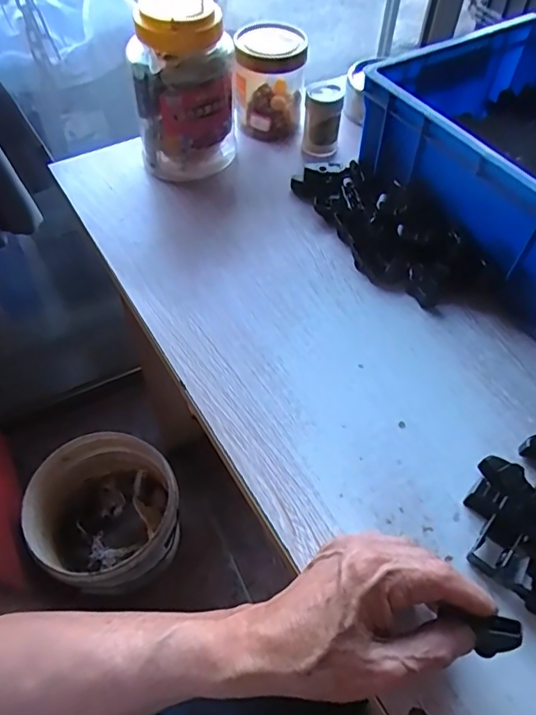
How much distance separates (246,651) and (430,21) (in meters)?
1.033

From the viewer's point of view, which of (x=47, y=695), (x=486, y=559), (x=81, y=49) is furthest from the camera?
(x=81, y=49)

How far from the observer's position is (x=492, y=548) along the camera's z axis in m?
0.373

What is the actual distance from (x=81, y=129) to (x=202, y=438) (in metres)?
0.736

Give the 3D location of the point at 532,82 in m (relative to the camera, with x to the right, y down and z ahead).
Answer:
(0.323, -0.336, 0.623)

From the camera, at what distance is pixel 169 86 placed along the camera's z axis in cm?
51.4

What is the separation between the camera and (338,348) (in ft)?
1.531

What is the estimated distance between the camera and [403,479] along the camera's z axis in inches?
15.82

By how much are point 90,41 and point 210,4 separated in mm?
552

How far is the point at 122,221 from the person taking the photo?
57.2cm

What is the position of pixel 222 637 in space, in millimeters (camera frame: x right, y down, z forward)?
(-27, 164, 299)

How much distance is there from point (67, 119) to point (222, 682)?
1.086 metres

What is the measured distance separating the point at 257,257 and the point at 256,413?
7.40 inches

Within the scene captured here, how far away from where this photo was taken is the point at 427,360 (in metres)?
0.468

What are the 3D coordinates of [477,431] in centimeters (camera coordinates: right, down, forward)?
(17.4, 6.1, 42.4)

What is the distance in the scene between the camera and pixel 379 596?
0.919ft

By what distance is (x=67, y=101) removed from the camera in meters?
1.006

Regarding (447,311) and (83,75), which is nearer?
(447,311)

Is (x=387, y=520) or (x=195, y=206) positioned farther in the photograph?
(x=195, y=206)

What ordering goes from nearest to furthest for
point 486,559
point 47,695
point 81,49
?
1. point 47,695
2. point 486,559
3. point 81,49

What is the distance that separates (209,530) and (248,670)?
33.13 inches

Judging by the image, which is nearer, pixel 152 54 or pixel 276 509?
pixel 276 509

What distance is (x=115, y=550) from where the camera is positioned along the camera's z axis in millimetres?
1025
